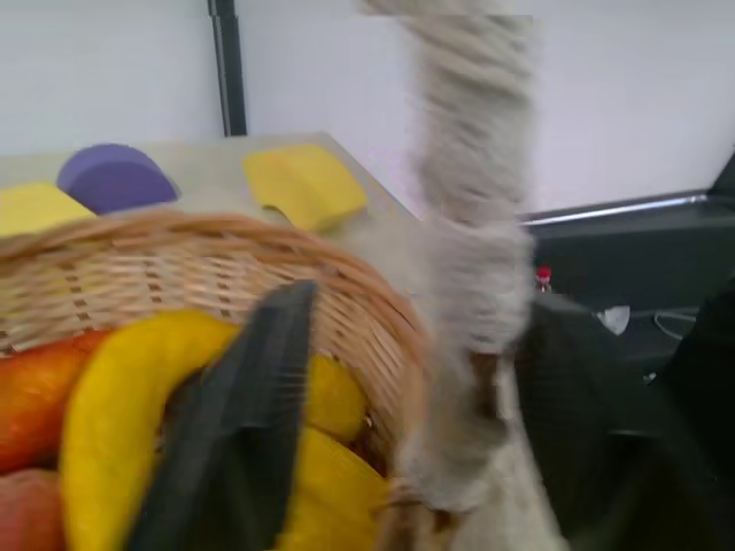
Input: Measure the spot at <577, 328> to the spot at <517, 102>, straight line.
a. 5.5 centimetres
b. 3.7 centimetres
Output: b.
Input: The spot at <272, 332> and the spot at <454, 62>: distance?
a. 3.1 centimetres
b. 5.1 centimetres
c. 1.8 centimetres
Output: b.
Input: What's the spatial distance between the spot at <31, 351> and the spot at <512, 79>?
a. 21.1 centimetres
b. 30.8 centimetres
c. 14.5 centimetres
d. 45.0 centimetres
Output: a.
